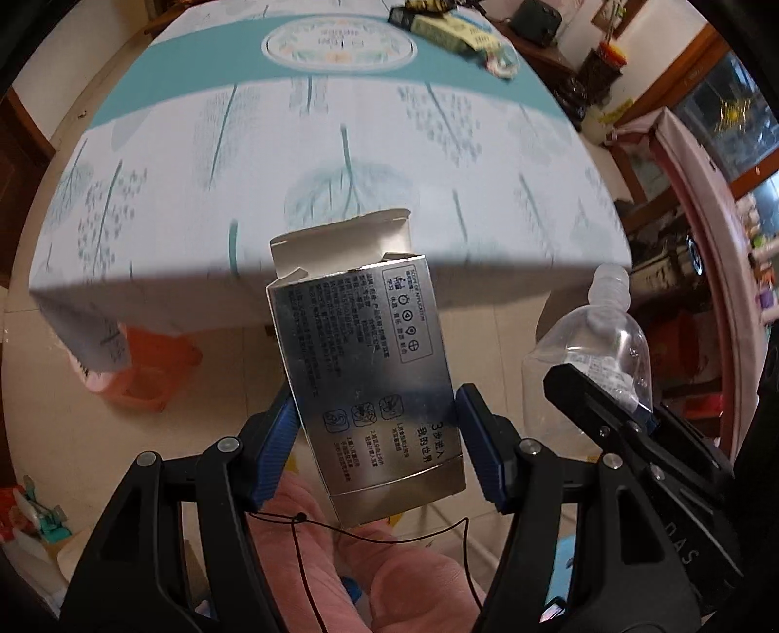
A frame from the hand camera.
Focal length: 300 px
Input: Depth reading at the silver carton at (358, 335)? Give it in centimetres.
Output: 11.0
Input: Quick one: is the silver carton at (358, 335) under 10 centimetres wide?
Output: yep
